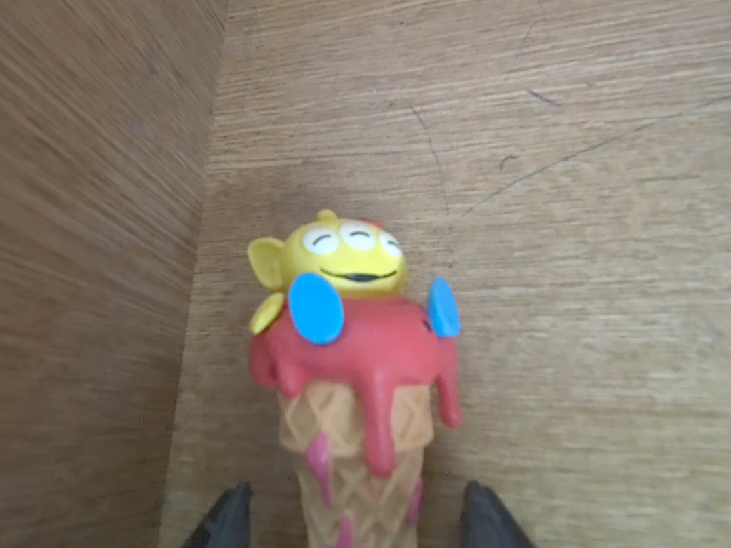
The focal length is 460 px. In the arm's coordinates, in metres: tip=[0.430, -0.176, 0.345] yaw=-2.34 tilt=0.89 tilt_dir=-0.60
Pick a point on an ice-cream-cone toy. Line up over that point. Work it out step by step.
Ice-cream-cone toy: pixel (356, 414)
Spot straight below the gripper: (354, 512)
Gap right in the picture ≈ 0.006 m
Gap up in the picture ≈ 0.015 m
Picture right, in the arm's axes = (cos(yaw), sin(yaw)) = (cos(-2.34), sin(-2.34)) = (-0.696, -0.718)
Picture up, in the arm's axes = (-sin(yaw), cos(yaw)) = (0.718, -0.696)
Move = gap right × picture right + gap up × picture up = 0.006 × (-0.696, -0.718) + 0.015 × (0.718, -0.696) = (0.007, -0.015) m
New position = tip + move = (0.430, -0.176) + (0.007, -0.015) = (0.437, -0.191) m
Length of the move = √(0.007² + (-0.015)²) = 0.017 m
Lined up to begin with (within 0.02 m)? 0.017 < 0.02, so yes
